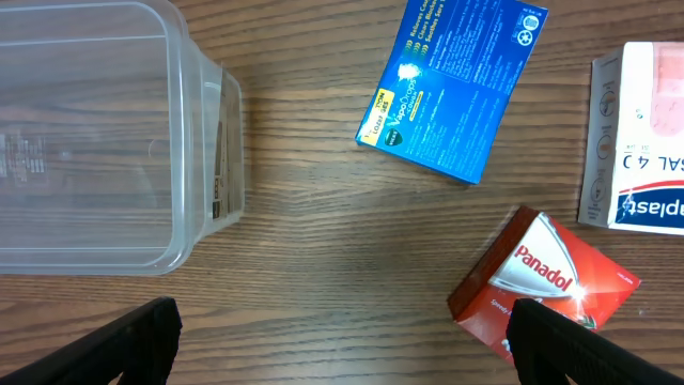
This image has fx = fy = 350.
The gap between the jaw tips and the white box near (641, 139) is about 206 mm.
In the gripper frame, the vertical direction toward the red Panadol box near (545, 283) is down.
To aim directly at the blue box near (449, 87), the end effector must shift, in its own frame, up.
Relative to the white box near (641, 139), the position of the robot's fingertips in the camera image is lower.
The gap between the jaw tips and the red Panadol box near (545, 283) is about 171 mm.
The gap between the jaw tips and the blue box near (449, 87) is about 166 mm.
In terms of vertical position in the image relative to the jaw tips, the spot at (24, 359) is further down.
